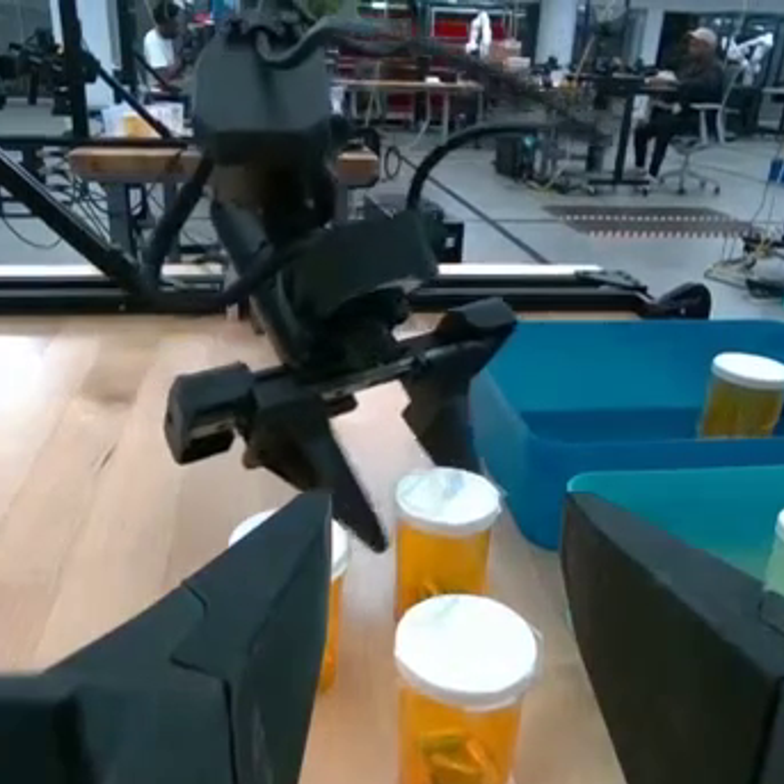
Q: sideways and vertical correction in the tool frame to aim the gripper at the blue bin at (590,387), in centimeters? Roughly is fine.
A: right by 14, then down by 11
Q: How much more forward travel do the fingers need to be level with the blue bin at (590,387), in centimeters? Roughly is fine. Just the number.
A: 40
